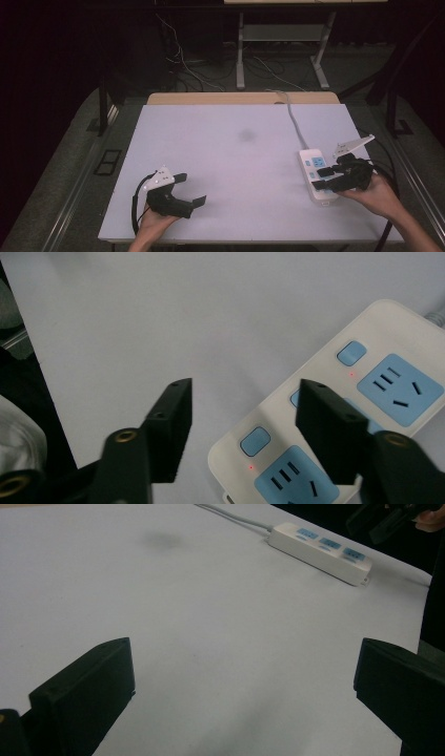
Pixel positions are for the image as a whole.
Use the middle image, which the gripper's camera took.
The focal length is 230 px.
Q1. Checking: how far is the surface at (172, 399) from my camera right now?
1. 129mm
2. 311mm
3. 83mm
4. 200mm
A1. 3

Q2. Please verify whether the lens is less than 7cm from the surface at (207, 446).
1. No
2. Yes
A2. 1

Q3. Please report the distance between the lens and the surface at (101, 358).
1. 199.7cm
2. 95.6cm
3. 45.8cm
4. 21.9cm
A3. 4

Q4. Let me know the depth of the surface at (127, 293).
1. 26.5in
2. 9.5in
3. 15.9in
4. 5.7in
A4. 2

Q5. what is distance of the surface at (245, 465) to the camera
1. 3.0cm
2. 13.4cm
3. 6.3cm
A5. 2

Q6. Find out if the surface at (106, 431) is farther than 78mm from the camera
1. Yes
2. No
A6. 1

